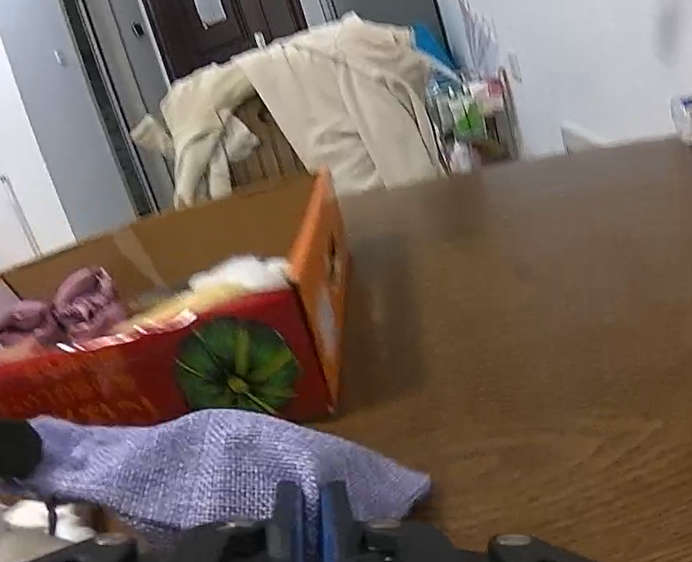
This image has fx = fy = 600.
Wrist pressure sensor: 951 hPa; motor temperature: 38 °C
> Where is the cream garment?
The cream garment is draped over a chair behind the table.
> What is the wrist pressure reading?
The wrist pressure sensor reads 951 hPa.
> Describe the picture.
A gripper is at a light purple cloth on a brown wooden table, beside an open red and orange box of soft items, with a cream garment draped over a chair behind.
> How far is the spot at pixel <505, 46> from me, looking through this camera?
That's 67.6in.
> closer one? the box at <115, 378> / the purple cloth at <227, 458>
The purple cloth, I think.
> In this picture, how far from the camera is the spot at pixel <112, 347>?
The camera is 9.9in from the spot at pixel <112, 347>.
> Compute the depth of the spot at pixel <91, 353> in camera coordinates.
10.0in from the camera.
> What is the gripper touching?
The gripper appears to be touching a light purple woven cloth.
